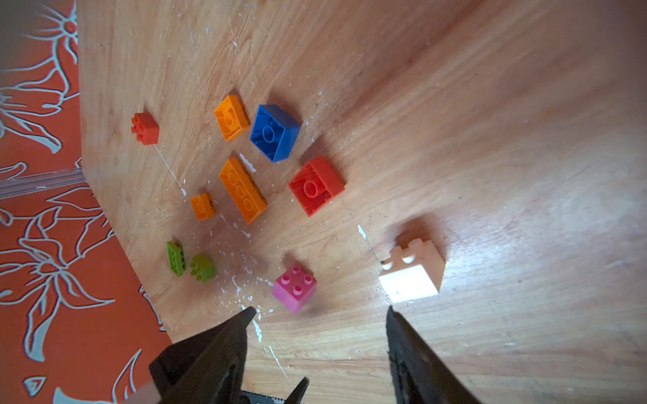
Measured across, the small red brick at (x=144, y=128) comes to 0.043 m.
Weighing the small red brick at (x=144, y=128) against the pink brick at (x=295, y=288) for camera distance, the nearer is the pink brick.
